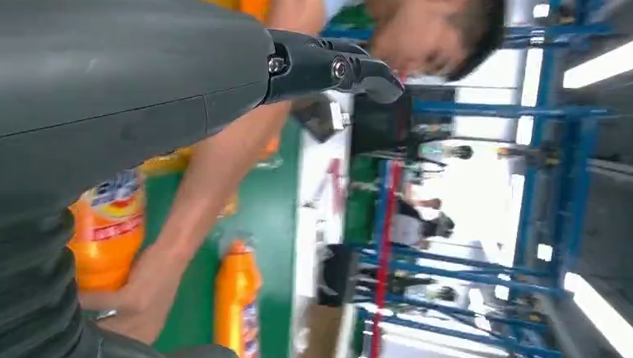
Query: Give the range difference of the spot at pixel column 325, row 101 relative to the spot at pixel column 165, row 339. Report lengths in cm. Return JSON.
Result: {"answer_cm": 29.4}
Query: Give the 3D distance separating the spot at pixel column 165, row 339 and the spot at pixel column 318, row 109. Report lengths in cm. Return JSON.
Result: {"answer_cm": 48.0}
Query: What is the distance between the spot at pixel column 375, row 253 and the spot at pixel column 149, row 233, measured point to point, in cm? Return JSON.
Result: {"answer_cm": 194.8}
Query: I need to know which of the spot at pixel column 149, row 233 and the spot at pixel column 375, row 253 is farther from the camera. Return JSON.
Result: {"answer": "spot at pixel column 375, row 253"}
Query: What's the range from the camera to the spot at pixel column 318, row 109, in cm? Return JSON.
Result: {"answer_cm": 71.5}
